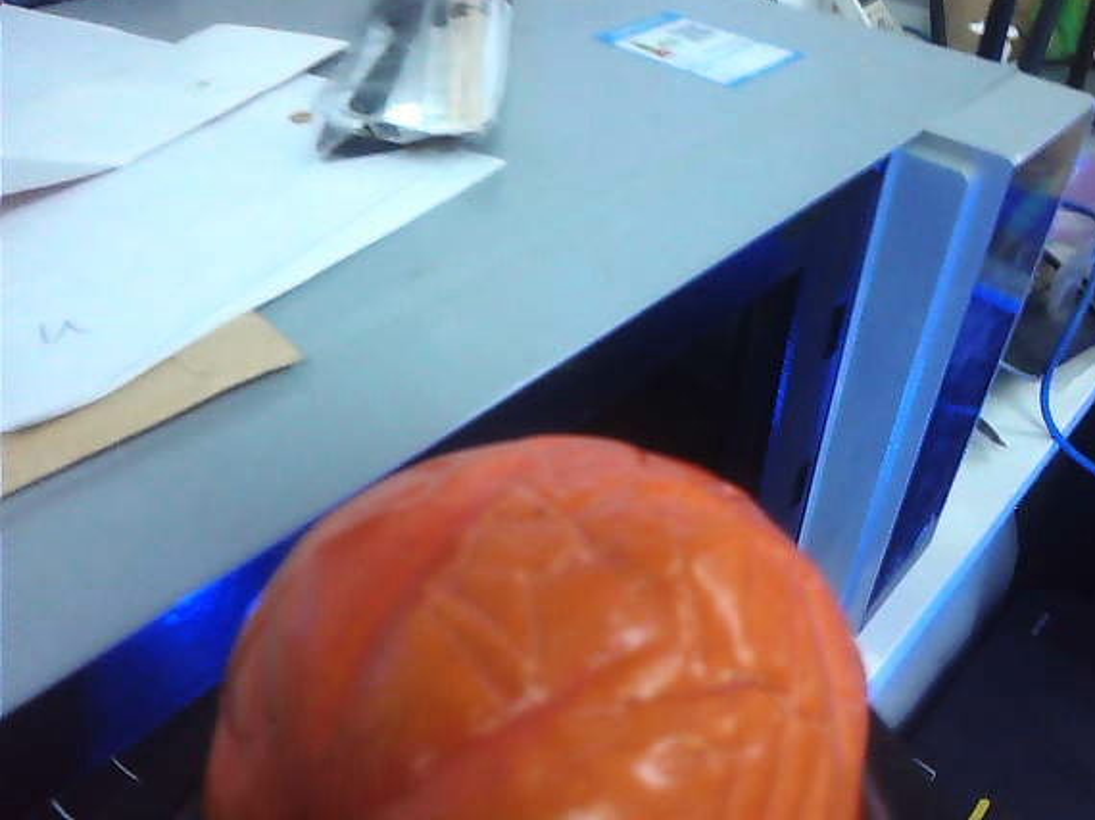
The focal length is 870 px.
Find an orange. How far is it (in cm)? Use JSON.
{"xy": [548, 646], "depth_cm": 7.1}
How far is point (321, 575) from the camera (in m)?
0.083
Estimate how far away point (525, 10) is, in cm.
34.0
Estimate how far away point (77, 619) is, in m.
0.123
